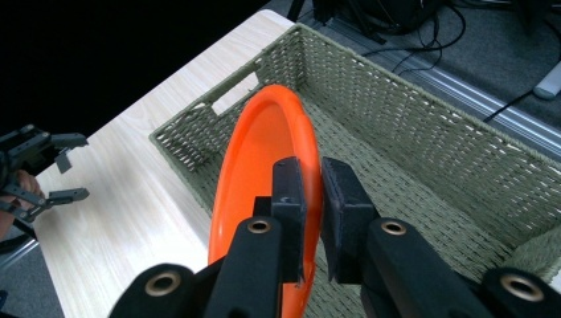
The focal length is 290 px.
Depth reading at the spot at 367,78? Tell me briefly. The scene depth at the spot at 367,78 is 0.371m.
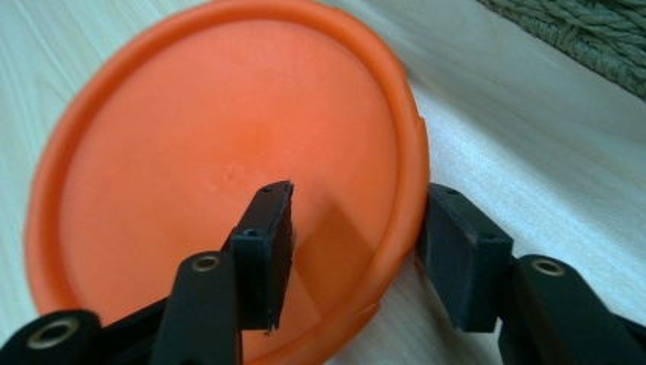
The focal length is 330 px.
Depth reading at the spot at 503,90? Tell me briefly. The scene depth at the spot at 503,90 is 0.121m.
